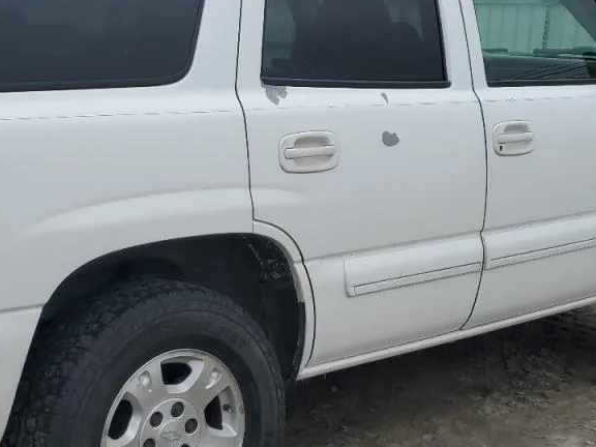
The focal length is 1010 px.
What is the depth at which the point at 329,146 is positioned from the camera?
302 cm

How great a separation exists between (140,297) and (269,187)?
1.64 feet

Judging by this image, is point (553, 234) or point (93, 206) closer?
point (93, 206)

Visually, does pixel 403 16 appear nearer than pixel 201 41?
No

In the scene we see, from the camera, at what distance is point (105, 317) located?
8.49 feet

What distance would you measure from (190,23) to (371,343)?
47.8 inches

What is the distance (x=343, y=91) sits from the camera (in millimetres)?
3140

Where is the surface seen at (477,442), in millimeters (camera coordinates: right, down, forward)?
(680, 839, 4011)

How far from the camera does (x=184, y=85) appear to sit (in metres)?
2.74

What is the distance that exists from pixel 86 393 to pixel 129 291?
31 cm

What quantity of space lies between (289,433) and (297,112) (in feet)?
5.00

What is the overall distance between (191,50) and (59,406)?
1026mm

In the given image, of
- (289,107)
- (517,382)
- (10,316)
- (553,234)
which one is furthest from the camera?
(517,382)

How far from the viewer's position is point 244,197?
9.25 feet

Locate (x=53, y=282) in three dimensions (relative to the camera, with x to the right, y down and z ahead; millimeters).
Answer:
(-600, 147, 2441)

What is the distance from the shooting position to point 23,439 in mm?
2511

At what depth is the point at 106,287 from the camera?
276 centimetres

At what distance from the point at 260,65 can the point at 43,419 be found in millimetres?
1169

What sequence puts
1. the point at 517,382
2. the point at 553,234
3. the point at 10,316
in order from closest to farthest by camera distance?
the point at 10,316, the point at 553,234, the point at 517,382

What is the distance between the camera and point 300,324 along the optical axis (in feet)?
10.2

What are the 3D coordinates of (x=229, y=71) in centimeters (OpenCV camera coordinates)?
(-19, -43, 284)

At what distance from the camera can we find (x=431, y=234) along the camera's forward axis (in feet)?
11.2

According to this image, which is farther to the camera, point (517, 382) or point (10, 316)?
point (517, 382)
